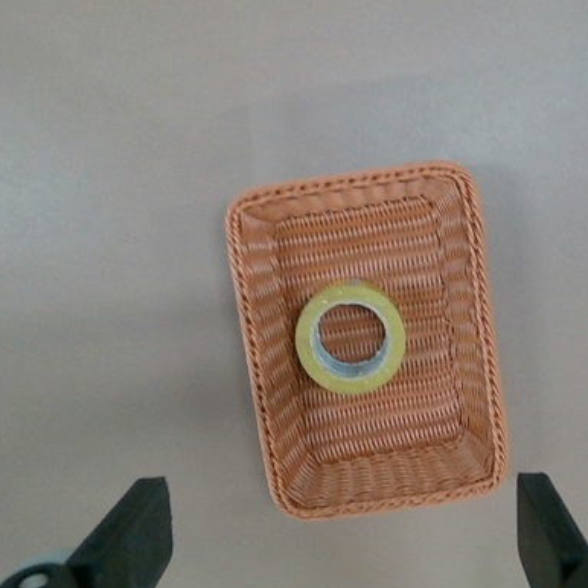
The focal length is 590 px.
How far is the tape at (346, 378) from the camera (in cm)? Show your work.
Physical size ≈ 11.3 cm
Opposite edges: (350, 282), (350, 393)
Size in the image = 393 − 282 = 111 px
Distance = focal length × physical size ÷ size in the image = 590 × 11.3 ÷ 111 = 60.1 cm
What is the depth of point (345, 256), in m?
0.625
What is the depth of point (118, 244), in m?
0.626
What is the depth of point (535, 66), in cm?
60.3
